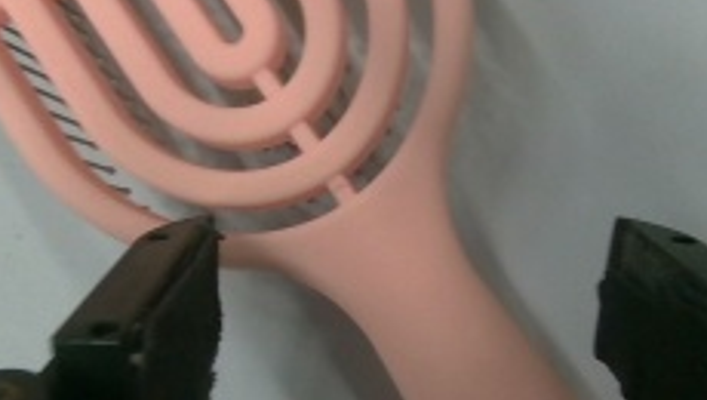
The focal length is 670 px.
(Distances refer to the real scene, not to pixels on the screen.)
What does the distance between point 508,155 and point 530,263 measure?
21mm

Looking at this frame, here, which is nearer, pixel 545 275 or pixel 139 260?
pixel 139 260

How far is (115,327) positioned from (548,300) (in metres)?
0.085

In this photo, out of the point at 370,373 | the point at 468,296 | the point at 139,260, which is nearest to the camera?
the point at 139,260

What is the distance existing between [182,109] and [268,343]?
54 mm

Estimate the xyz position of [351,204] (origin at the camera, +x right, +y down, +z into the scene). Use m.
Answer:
(0.000, 0.001, 0.096)

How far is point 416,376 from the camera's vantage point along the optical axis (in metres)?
0.097

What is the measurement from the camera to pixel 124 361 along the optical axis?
0.062m

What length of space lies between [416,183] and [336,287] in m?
0.021

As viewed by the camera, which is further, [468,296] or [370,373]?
[370,373]

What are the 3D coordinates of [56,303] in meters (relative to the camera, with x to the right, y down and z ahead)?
(-0.056, 0.020, 0.124)

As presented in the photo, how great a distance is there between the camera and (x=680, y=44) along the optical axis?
132 mm

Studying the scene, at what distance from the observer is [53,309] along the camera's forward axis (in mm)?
124

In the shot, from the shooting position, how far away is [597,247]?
126 millimetres

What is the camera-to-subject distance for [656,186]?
5.03 inches

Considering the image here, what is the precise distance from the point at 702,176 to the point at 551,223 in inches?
1.19

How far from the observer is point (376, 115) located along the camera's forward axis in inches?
3.47

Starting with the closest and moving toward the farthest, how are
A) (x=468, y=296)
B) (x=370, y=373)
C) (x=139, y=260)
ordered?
(x=139, y=260)
(x=468, y=296)
(x=370, y=373)

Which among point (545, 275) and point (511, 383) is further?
point (545, 275)

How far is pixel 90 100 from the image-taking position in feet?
0.284

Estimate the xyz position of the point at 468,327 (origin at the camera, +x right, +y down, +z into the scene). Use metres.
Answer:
(0.017, 0.019, 0.098)

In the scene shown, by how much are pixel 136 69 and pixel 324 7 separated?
0.083ft

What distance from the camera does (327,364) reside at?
4.82 inches
